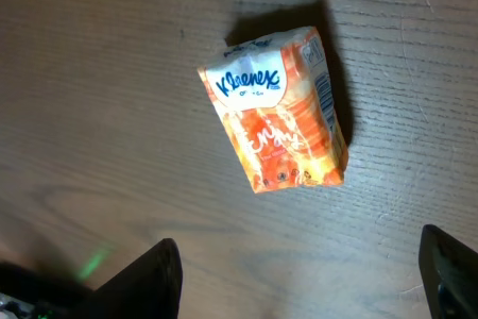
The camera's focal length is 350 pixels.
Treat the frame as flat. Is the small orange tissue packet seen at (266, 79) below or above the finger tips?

Above.

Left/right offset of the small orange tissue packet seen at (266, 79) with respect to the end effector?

Left by 0.010 m.

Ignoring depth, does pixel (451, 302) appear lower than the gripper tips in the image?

Yes.

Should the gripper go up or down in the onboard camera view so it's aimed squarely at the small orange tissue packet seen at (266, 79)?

Up.

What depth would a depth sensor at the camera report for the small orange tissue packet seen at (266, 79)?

~0.142 m.

